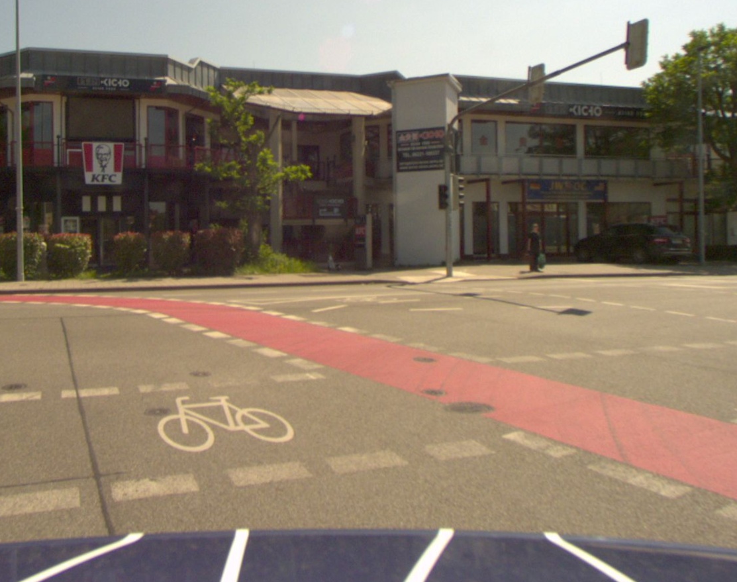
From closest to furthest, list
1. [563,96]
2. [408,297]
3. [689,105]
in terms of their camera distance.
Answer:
1. [408,297]
2. [689,105]
3. [563,96]

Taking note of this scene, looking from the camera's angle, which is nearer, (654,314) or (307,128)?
(654,314)

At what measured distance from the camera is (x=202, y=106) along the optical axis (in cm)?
2385

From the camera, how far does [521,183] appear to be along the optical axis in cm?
3135

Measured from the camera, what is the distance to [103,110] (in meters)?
22.0

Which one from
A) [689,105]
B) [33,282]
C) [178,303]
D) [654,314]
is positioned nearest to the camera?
[654,314]

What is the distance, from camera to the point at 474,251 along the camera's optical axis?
30.7 meters

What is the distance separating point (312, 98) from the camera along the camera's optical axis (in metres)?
26.5

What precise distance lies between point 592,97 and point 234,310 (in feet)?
89.7

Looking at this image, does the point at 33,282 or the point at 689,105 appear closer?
the point at 33,282

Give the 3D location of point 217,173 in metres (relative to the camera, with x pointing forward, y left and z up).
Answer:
(20.40, 5.41, 4.10)

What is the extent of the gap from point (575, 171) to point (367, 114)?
37.1 feet

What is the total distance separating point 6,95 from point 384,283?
15.9m

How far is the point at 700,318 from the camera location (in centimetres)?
1165

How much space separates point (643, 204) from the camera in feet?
138

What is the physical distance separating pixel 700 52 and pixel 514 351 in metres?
29.2

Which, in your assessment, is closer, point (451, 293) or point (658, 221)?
point (451, 293)

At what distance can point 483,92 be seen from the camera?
30.1 meters

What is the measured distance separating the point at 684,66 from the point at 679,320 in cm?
2315

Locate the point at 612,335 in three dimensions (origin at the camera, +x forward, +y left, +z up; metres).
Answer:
(9.73, -3.34, -0.59)

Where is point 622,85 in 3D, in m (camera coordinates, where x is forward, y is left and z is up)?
(33.75, -12.65, 10.75)

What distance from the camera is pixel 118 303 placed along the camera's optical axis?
509 inches

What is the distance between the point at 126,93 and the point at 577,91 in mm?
22765
